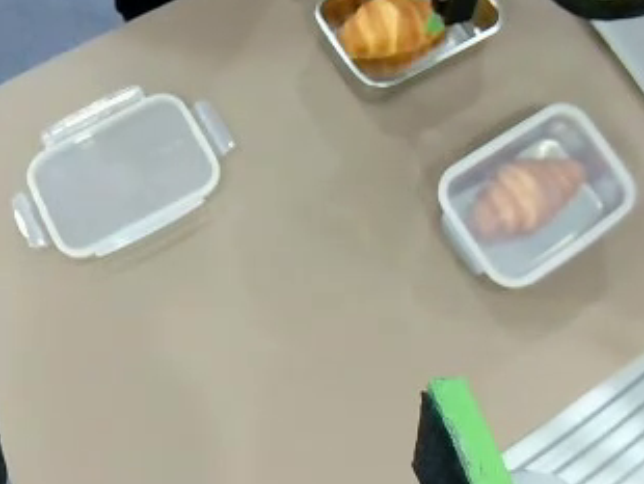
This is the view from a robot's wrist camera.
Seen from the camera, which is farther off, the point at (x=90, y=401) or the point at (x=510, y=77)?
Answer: The point at (x=510, y=77) is deeper.
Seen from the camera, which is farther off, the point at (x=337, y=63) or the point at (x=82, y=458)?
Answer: The point at (x=337, y=63) is deeper.
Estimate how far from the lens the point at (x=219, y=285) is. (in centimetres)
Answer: Approximately 73.6 cm.
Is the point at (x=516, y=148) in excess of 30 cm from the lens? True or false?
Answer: True
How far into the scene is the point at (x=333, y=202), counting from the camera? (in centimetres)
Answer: 76.8 cm, roughly.
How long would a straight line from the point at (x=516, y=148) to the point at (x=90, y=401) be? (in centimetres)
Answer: I get 49.9 cm.
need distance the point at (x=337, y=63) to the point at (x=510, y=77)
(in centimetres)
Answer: Best guess: 19.7 cm.
